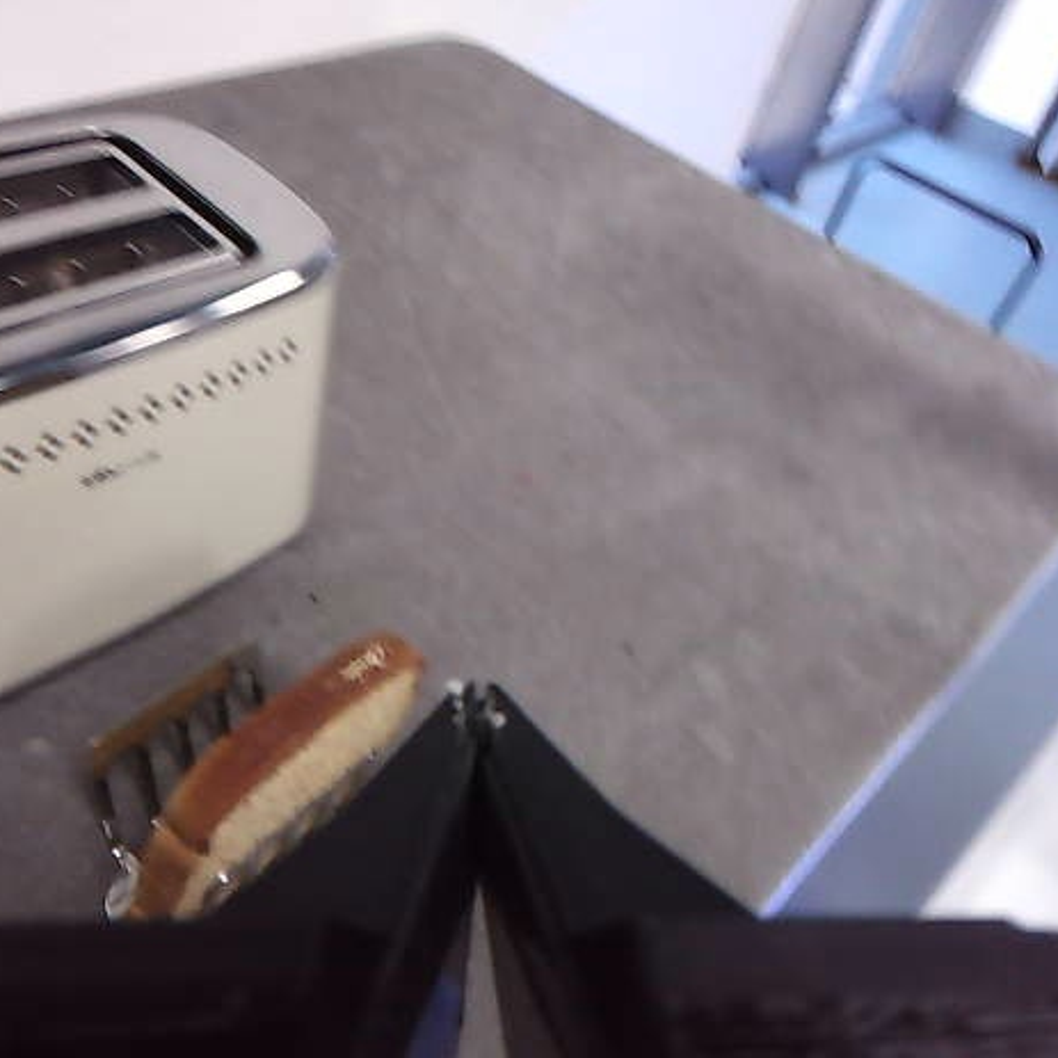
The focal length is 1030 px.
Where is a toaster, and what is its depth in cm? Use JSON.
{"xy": [12, 398], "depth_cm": 34.8}
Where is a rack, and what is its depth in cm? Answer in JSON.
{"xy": [163, 736], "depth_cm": 46.1}
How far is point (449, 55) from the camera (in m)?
1.073
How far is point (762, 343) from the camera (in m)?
0.782
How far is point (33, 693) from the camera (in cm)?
46.7
